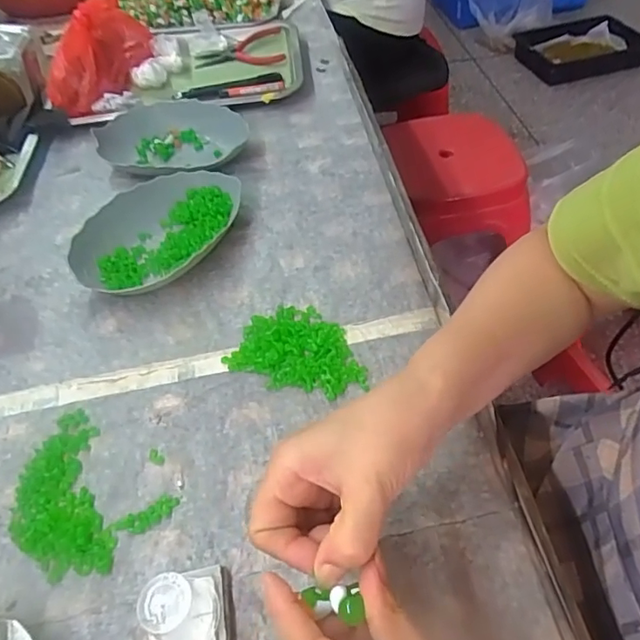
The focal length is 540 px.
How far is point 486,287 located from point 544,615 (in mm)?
194

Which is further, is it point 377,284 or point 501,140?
point 501,140

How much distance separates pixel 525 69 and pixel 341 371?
1.96m

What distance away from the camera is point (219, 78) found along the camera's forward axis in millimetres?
680

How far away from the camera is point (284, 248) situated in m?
0.49

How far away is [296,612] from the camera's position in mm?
225

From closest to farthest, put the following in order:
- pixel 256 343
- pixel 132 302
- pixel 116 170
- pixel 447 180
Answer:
1. pixel 256 343
2. pixel 132 302
3. pixel 116 170
4. pixel 447 180

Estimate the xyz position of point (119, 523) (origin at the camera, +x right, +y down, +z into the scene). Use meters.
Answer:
(-0.126, 0.128, 0.345)

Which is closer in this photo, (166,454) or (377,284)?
(166,454)

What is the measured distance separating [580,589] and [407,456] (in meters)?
0.23

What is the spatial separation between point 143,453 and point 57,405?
3.38 inches

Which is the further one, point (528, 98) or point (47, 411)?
point (528, 98)

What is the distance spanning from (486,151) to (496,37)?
1.28 meters

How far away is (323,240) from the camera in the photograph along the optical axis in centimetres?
49.0

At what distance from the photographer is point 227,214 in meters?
0.51

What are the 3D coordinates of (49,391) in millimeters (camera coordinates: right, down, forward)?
(-205, 54, 414)

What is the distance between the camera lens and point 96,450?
38.0cm

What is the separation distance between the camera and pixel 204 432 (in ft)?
1.25

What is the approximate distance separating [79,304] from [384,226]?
0.28 metres

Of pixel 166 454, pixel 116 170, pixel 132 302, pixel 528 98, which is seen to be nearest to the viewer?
pixel 166 454

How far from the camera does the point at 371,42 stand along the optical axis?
3.432ft

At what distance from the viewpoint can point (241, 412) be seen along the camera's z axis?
388 mm

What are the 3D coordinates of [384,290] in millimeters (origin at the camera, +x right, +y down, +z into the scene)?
(53, -24, 445)
